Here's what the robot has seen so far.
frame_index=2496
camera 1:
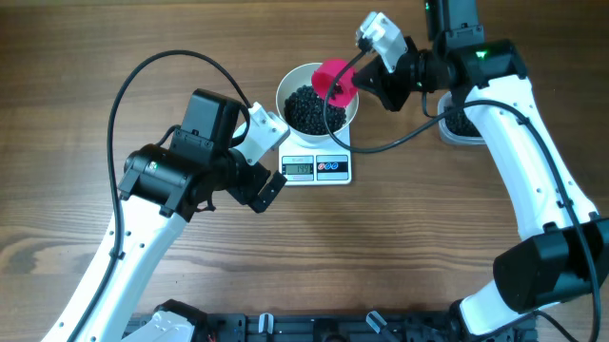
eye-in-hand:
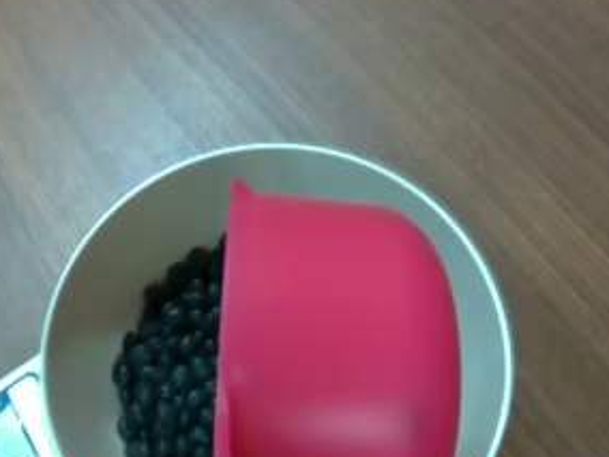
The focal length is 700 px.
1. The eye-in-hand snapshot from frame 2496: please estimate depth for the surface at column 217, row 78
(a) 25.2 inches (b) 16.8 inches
(b)
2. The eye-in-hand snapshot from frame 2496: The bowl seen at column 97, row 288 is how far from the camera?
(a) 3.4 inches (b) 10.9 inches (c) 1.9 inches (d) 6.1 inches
(b)
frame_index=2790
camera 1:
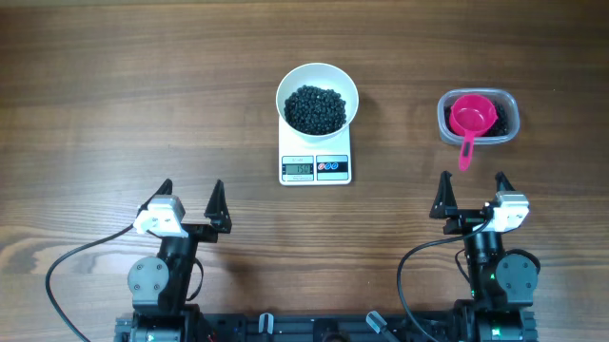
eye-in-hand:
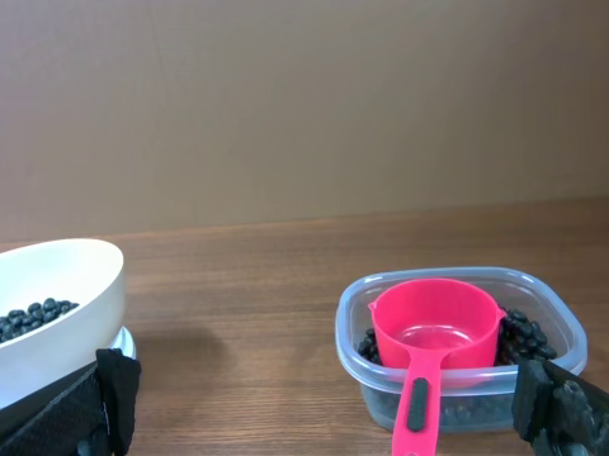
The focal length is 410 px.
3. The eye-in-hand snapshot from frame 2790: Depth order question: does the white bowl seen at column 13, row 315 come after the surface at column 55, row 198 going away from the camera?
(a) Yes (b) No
(b)
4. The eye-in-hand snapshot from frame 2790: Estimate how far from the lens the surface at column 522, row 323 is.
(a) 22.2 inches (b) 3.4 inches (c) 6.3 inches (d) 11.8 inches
(d)
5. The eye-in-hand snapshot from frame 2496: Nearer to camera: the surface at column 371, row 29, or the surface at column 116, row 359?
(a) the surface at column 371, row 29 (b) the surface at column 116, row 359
(b)
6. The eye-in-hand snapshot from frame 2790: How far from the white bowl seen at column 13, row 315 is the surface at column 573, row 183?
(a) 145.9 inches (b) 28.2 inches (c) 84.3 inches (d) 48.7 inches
(b)
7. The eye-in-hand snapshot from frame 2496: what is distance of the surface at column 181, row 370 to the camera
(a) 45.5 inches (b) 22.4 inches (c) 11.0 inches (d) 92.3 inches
(c)
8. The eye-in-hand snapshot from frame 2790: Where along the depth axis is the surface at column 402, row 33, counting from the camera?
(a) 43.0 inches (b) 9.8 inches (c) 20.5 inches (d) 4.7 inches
(c)
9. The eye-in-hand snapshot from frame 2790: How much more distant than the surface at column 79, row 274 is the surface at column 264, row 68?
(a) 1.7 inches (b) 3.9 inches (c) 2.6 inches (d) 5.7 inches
(d)
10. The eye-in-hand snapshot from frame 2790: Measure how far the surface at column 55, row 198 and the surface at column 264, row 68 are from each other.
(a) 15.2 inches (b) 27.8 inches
(a)
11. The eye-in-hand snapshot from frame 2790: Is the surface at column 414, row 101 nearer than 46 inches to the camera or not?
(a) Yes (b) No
(a)
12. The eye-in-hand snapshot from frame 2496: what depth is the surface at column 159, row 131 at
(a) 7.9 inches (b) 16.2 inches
(b)
